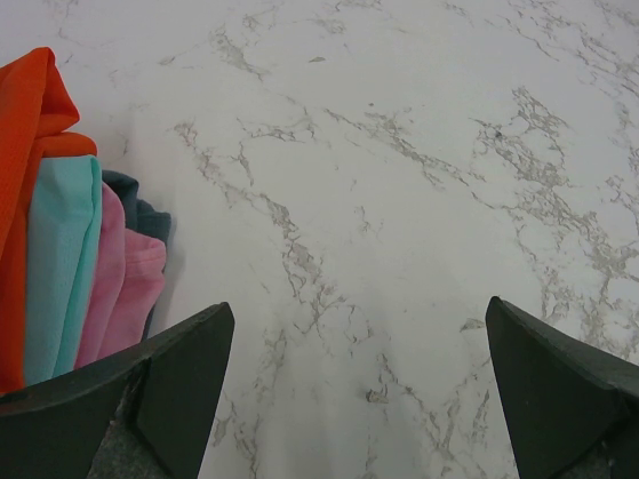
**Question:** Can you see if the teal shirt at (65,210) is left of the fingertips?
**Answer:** Yes.

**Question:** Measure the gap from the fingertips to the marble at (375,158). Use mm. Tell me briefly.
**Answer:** It's 160 millimeters.

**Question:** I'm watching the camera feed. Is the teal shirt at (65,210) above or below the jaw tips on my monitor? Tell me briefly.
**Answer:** In the photo, the teal shirt at (65,210) is above the jaw tips.

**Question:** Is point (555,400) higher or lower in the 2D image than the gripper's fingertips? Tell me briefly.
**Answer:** Point (555,400) is lower in the 2D image.

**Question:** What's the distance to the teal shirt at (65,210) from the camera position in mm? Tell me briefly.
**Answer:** The camera is 177 millimeters from the teal shirt at (65,210).

